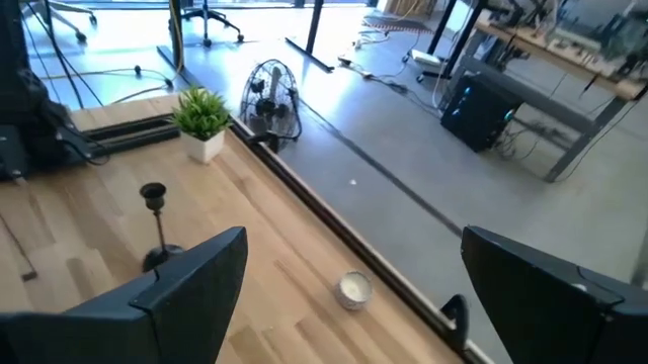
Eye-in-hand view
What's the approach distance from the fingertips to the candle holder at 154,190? approx. 306mm
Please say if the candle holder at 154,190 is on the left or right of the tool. left
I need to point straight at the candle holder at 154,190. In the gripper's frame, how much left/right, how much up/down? 246mm left, then 108mm down
